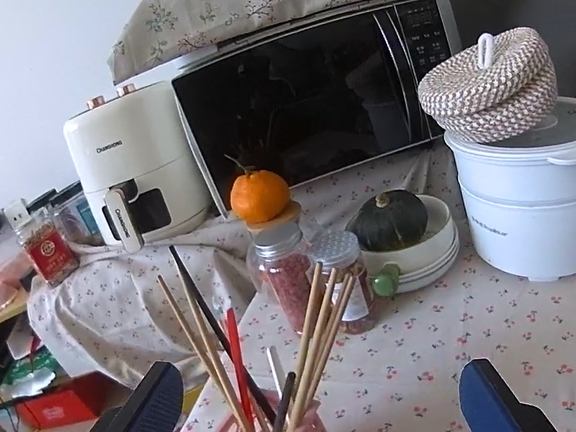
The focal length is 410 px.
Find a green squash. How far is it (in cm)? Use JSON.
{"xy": [392, 222], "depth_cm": 52.6}
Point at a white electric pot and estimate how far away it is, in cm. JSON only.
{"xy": [547, 210], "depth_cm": 40.4}
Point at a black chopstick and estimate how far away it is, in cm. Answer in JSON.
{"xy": [196, 294], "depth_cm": 32.4}
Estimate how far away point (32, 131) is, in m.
0.814
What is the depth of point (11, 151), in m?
0.822
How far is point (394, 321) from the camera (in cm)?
50.7
